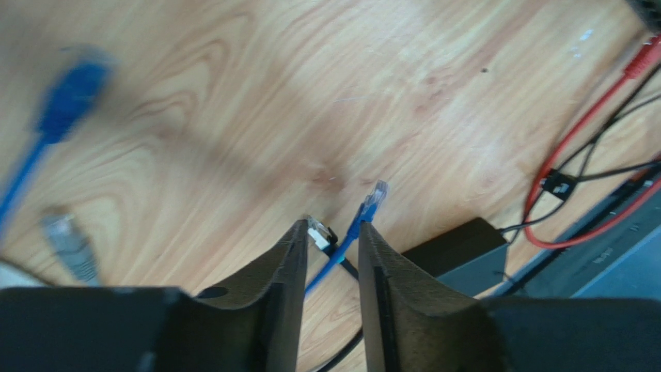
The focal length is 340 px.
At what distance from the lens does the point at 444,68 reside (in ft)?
0.687

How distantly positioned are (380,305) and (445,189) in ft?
0.684

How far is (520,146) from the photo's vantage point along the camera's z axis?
273mm

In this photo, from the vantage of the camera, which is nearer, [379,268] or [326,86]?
[379,268]

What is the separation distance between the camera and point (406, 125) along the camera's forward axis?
222 millimetres

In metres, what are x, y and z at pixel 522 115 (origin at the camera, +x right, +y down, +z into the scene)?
(0.144, -0.056, 0.255)

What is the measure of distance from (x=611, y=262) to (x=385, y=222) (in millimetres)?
388

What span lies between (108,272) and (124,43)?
0.443ft

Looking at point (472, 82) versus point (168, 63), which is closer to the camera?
point (168, 63)

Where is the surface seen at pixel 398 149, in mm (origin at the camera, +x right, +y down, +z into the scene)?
(43, -28, 230)

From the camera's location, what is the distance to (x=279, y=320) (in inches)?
2.73

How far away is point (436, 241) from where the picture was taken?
291mm

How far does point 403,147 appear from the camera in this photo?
231 mm

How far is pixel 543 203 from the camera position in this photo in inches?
12.97

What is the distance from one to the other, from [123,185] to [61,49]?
68mm

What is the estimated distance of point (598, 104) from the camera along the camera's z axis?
0.267m

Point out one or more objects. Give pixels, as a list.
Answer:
- black cable (320, 233)
- blue network cable (371, 203)

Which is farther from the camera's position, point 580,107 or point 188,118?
point 580,107
